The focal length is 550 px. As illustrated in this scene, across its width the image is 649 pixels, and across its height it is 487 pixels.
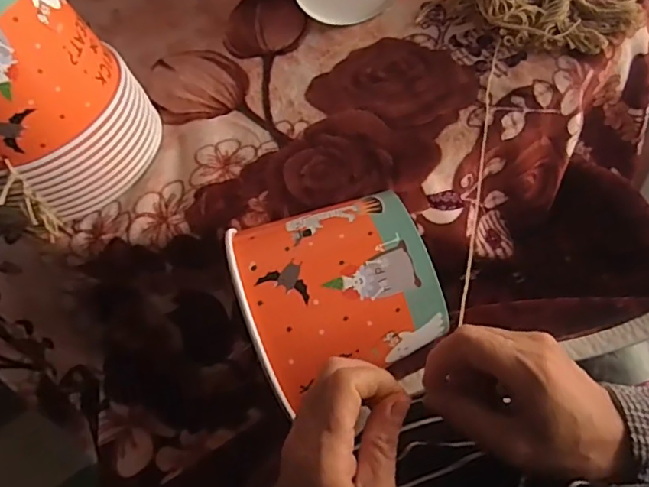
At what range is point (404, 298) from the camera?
0.405 m

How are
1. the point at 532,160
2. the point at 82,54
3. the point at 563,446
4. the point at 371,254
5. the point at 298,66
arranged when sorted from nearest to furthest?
the point at 563,446, the point at 371,254, the point at 82,54, the point at 532,160, the point at 298,66

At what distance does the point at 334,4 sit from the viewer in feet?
1.873

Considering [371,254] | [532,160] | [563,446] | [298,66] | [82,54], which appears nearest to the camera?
[563,446]

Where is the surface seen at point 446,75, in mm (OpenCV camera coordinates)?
(124, -171, 524)

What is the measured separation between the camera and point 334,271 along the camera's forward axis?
1.326 ft

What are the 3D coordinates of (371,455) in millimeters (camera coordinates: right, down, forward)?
(28, 111, 307)

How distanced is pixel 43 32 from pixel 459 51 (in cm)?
36.4

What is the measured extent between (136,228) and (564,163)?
0.416 meters

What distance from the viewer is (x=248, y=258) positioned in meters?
0.416

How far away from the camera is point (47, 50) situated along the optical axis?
1.428 ft

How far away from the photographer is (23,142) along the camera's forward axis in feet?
1.499

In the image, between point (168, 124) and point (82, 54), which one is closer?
point (82, 54)

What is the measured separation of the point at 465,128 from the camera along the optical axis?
48.7 centimetres

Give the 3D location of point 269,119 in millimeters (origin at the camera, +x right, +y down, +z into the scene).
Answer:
(-51, -124, 544)

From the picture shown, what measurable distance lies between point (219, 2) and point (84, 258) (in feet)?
1.106

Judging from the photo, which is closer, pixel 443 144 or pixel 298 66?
pixel 443 144

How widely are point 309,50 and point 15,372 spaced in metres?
0.562

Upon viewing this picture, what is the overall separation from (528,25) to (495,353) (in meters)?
0.379

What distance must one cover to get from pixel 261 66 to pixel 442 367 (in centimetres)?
40.1

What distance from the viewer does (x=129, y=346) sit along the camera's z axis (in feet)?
1.915

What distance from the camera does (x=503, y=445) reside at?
300 millimetres
